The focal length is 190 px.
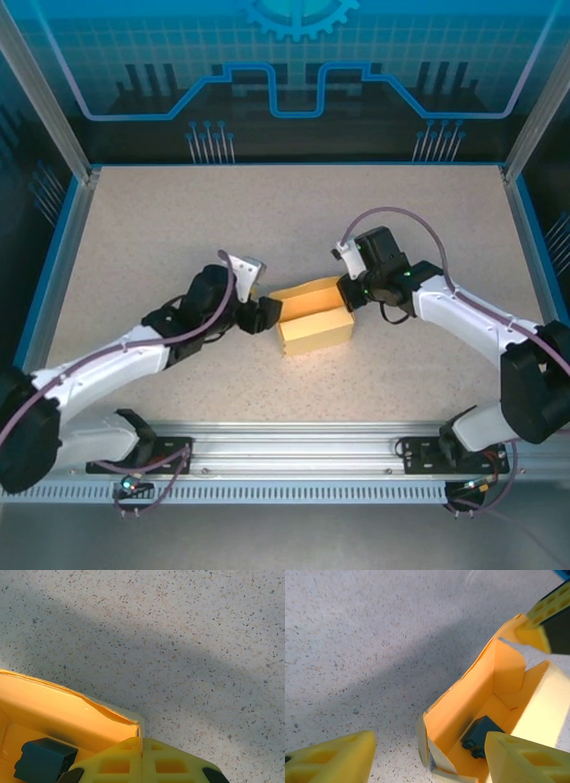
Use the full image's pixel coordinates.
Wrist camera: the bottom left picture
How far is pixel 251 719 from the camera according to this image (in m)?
0.189

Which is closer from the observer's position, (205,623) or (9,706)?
(9,706)

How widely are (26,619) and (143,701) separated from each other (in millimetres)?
174

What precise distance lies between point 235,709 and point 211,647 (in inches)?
2.70

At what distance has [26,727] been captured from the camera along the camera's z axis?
19.6 centimetres

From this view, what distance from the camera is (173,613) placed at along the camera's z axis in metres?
0.215

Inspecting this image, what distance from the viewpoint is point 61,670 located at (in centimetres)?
21.2

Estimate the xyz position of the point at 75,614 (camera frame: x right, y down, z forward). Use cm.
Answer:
(-7.9, -7.5, 22.4)

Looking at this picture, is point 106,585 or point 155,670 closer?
point 155,670

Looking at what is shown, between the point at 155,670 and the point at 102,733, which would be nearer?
the point at 102,733

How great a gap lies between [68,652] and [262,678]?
211 mm

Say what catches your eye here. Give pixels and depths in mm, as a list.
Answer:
- box wall [66, 709]: 140 mm

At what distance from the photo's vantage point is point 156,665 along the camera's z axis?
20.5 centimetres

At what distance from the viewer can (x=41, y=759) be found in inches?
6.46

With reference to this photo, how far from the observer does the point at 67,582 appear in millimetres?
233

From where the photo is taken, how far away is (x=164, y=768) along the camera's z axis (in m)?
0.072

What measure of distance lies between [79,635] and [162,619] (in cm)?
9.8

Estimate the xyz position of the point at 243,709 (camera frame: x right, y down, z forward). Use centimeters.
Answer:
(10.1, 3.3, 19.1)
